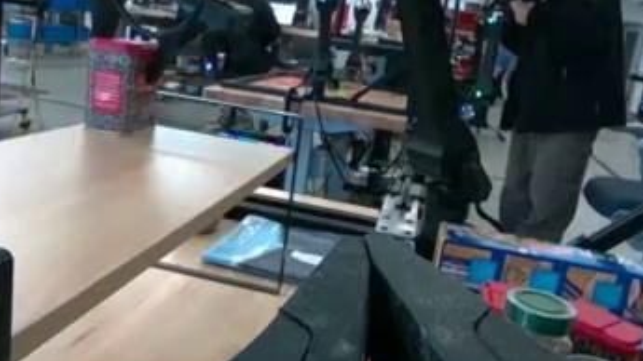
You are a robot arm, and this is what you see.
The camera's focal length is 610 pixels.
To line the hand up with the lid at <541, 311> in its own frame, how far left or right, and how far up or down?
Move 0.141 m right and 0.166 m down.
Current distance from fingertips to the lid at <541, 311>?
0.316 m in a straight line.
